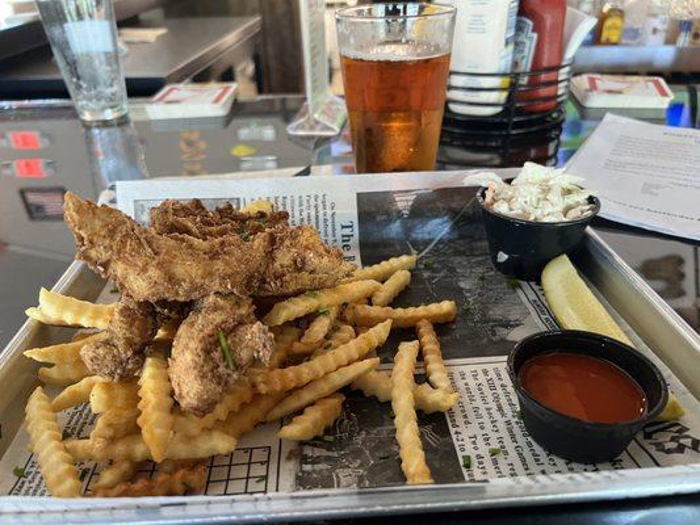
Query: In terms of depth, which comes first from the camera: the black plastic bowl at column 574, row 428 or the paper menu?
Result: the black plastic bowl
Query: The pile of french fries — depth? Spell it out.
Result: four hundred twenty-six millimetres
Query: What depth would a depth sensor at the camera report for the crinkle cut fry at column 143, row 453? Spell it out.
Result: three hundred ninety-three millimetres
